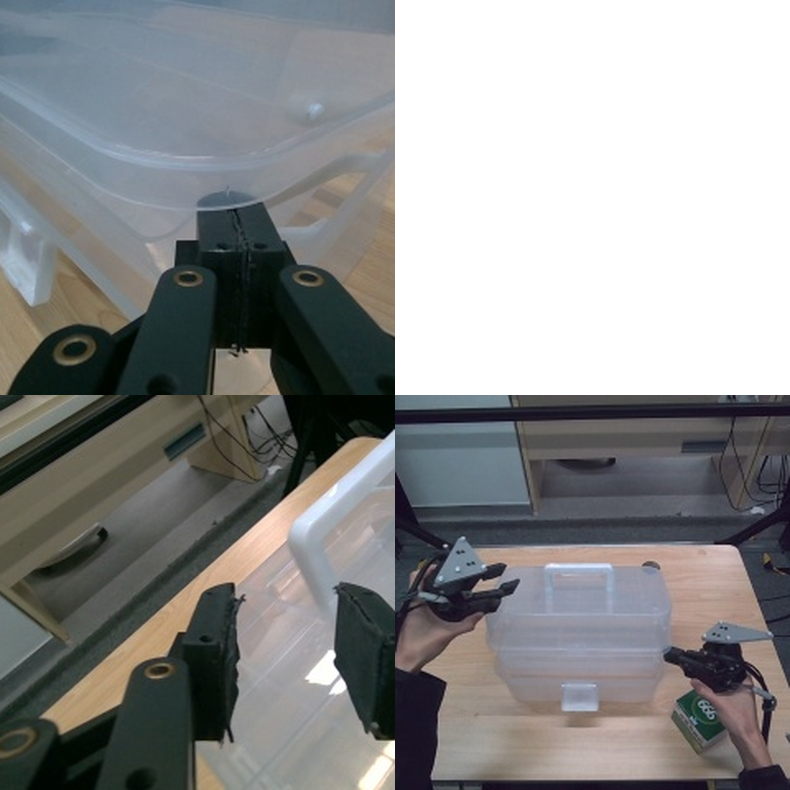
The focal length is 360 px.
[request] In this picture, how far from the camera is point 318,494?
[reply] approximately 0.6 m
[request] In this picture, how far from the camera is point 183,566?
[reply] approximately 1.6 m
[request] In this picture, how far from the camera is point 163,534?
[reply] approximately 1.8 m
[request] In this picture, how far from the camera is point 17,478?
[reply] approximately 0.9 m
